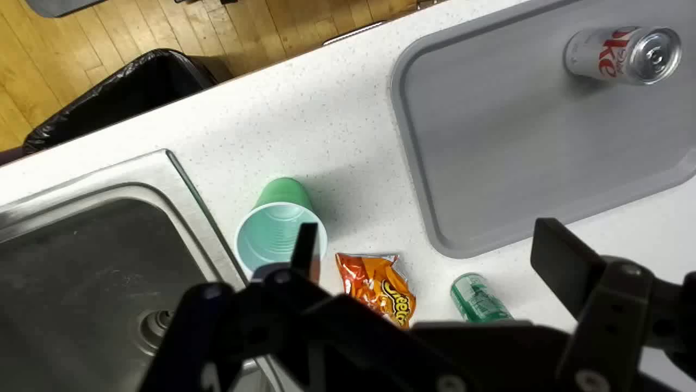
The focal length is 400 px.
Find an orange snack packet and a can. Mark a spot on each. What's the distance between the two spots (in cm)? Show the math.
Orange snack packet: pixel (376, 285), depth ≈ 51.6 cm
Can: pixel (629, 55), depth ≈ 38.4 cm
Gap across the image ≈ 34.6 cm
Depth gap = 51.6 − 38.4 = 13.2 cm
Distance = √(gap across the image² + depth gap²) = √(34.6² + 13.2²) = 37.0 cm
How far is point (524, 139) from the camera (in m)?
0.517
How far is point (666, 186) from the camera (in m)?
0.566
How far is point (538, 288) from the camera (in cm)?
62.0
